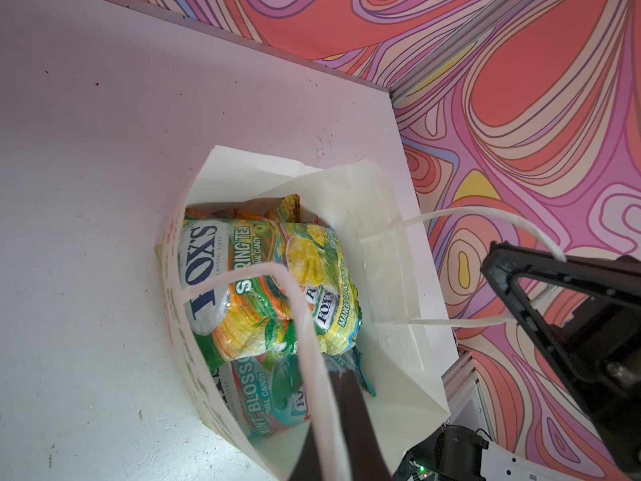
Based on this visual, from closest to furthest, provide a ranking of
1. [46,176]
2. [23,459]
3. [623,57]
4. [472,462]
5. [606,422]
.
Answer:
[606,422] < [23,459] < [46,176] < [472,462] < [623,57]

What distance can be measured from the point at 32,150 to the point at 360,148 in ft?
1.742

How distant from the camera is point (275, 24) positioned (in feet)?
1.666

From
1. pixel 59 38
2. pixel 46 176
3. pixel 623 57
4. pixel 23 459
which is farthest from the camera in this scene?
pixel 623 57

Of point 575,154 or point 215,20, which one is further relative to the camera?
point 575,154

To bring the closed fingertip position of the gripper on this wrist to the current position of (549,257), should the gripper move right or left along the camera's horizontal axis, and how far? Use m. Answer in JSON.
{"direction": "right", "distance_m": 0.111}

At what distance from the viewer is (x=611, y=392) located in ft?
0.383

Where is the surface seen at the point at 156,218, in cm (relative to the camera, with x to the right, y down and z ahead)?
(-20.7, -2.7, 35.4)

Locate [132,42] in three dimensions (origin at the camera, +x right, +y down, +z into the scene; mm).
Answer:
(-256, -254, 379)

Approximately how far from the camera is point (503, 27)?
22.67 inches

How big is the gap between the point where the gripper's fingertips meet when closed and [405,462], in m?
0.542

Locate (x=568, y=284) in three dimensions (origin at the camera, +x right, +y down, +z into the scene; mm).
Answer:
(117, 19, 120)

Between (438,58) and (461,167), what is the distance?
276 mm

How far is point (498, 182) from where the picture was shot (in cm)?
62.2

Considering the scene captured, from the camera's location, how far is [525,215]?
1.917 ft

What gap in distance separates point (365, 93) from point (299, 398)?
0.683 metres

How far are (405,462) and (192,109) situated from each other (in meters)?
0.667

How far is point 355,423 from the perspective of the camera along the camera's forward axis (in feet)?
0.223

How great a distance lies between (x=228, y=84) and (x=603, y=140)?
692mm

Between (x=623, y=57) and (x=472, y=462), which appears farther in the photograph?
(x=623, y=57)

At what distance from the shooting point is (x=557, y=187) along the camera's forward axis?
1.757 ft

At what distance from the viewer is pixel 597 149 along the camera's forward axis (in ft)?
1.578

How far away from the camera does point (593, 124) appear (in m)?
0.482

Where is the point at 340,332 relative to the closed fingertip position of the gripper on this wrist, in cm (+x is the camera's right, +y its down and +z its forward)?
(1.1, 1.5, 10.6)

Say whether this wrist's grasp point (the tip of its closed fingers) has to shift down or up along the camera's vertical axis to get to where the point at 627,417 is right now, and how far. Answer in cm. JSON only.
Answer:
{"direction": "down", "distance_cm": 2.3}

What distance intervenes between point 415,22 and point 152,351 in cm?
75.2

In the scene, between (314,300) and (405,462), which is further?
(405,462)
